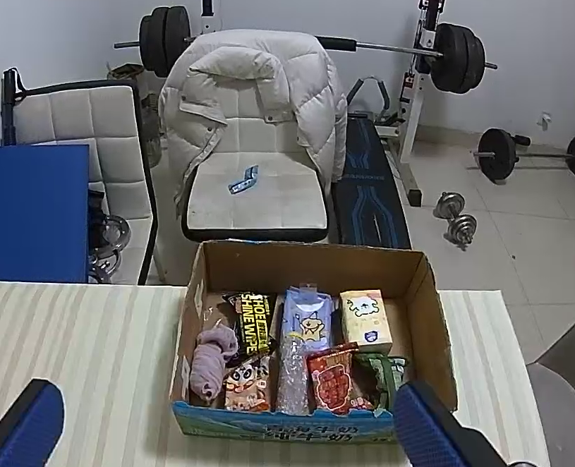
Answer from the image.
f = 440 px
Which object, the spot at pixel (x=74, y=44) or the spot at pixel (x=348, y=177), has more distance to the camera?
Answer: the spot at pixel (x=348, y=177)
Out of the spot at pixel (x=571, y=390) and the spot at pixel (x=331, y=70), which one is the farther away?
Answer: the spot at pixel (x=331, y=70)
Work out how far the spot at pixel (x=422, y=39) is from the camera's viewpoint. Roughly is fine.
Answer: ~1.6m
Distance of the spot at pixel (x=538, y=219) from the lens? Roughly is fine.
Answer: ~1.9m
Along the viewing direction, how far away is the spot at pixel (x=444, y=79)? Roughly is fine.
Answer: ~1.6m
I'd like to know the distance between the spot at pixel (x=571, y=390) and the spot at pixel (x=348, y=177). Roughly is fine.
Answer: ~1.1m
